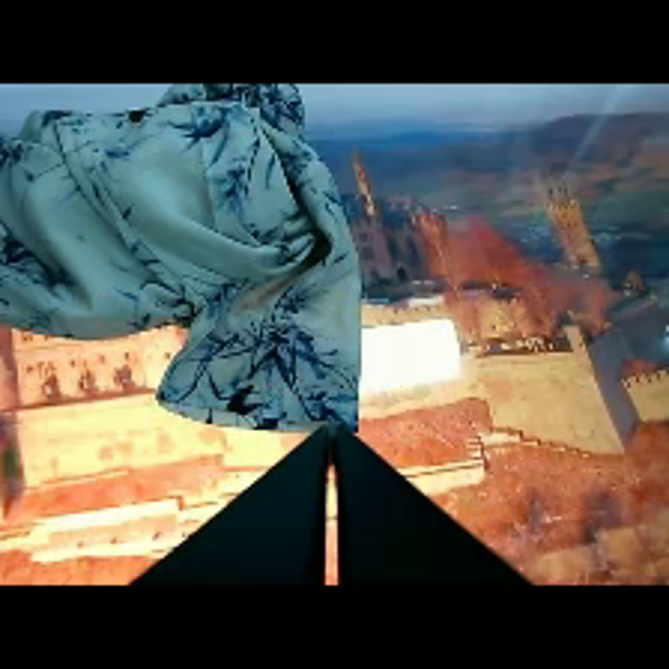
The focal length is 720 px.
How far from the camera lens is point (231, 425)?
53.6 centimetres

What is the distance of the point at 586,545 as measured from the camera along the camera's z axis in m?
0.55

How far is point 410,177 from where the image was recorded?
0.66 metres

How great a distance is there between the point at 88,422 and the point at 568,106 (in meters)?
0.57

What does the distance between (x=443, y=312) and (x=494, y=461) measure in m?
0.13

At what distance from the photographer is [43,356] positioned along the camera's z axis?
529 mm

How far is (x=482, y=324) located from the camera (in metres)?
0.61

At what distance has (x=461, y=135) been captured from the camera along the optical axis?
0.70m

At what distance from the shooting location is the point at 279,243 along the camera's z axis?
0.58 m

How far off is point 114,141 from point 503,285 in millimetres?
346

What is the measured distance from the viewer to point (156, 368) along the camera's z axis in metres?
0.54

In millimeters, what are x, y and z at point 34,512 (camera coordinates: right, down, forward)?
(-188, 113, 484)

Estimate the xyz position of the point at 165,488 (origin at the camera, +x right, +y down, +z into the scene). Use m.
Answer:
(-0.103, 0.101, 0.508)

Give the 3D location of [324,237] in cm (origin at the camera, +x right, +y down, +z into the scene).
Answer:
(1.0, -9.2, 60.7)

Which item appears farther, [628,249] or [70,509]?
[628,249]

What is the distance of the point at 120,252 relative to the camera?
0.55 meters

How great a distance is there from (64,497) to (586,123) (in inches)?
24.12

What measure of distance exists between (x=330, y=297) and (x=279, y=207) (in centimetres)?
8.5

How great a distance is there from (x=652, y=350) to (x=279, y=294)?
0.34 m
